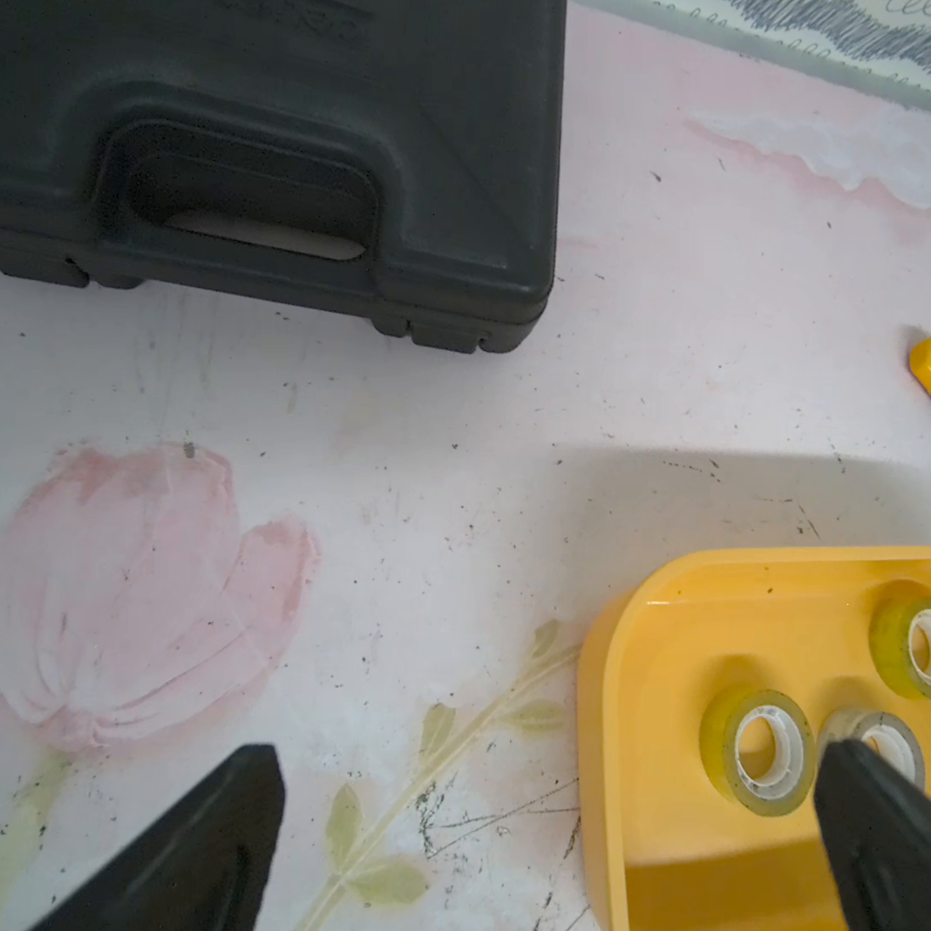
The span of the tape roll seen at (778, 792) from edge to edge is 0.049 m.
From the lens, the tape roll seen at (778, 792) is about 0.248 m away.
